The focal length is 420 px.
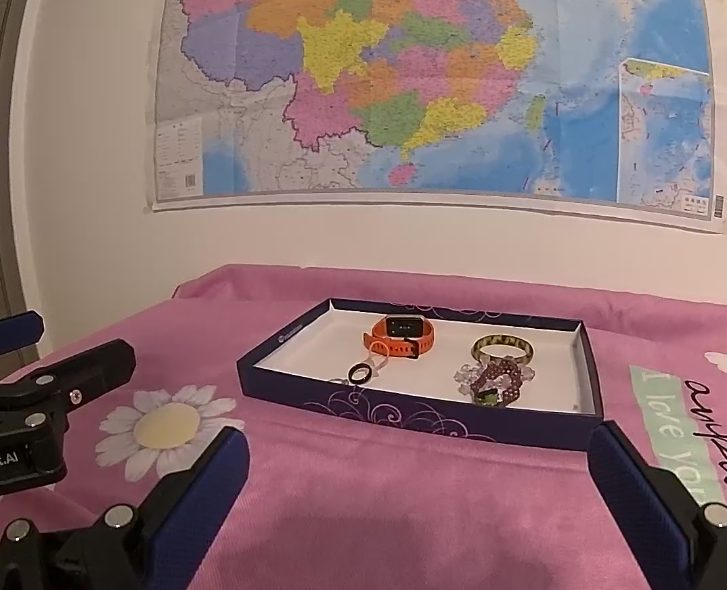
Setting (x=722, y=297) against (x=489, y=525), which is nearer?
(x=489, y=525)

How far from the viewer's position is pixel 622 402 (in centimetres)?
29.7

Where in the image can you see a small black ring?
[359, 373]

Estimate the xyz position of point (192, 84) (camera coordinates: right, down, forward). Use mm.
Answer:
(-312, -372, 625)

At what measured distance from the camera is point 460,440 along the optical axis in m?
0.280

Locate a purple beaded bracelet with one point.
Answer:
(497, 377)

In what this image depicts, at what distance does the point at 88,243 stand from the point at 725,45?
128.3 cm

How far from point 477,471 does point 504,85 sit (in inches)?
17.17

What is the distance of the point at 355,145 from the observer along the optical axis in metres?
0.544

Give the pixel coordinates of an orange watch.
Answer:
(403, 337)

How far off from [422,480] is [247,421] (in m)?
0.152

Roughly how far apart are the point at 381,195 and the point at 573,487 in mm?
434

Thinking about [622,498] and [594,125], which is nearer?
[622,498]

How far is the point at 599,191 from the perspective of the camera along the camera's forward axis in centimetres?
43.6

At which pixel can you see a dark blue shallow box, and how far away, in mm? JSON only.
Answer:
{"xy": [413, 420], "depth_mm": 293}

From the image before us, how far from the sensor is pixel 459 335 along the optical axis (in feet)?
1.455

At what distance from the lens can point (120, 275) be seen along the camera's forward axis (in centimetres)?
83.2

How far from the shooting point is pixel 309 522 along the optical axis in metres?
0.214

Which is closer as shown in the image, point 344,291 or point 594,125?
point 594,125

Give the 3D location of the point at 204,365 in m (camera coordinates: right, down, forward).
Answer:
(-0.169, 0.072, 0.411)

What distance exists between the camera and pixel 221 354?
1.424ft
